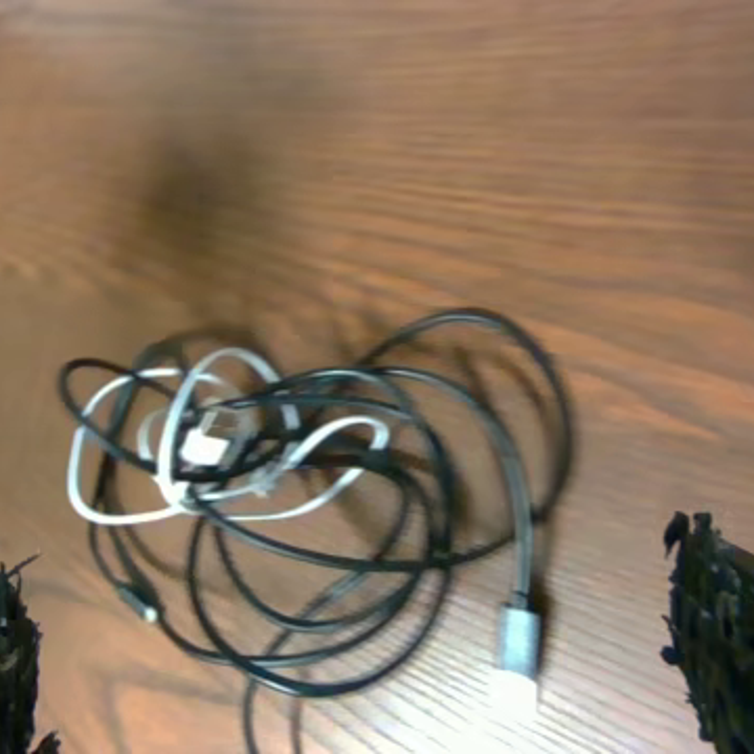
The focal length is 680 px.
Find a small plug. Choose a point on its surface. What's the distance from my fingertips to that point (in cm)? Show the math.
Where the fingertips would meet: at (325, 623), depth ≈ 9.5 cm
Small plug: at (522, 621), depth ≈ 26.1 cm
Forward = object depth − fingertip depth = 26.1 − 9.5 = 16.6 cm
Right of the fingertips ≈ 7.6 cm
Down from the fingertips ≈ 6.0 cm
Total distance = √(forward² + right² + down²) = √(16.6² + 7.6² + 6.0²) = 19.2 cm
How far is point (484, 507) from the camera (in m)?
0.289
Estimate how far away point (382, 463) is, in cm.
31.5
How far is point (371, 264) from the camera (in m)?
0.348
